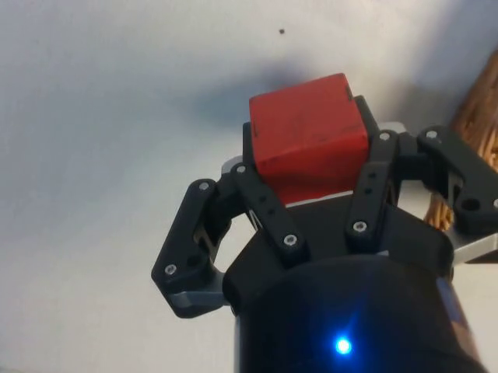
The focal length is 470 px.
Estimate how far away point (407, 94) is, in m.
0.287
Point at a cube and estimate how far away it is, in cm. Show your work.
Position in the image: (307, 128)
Endpoints: (253, 156), (365, 126)
Apparent size = √((365 − 253)² + (156 − 126)²) = 116 px
Physical size ≈ 4.3 cm
Distance from the camera = focal length × physical size ÷ apparent size = 470 × 4.3 ÷ 116 = 17.4 cm
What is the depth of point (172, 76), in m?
0.267
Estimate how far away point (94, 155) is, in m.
0.302
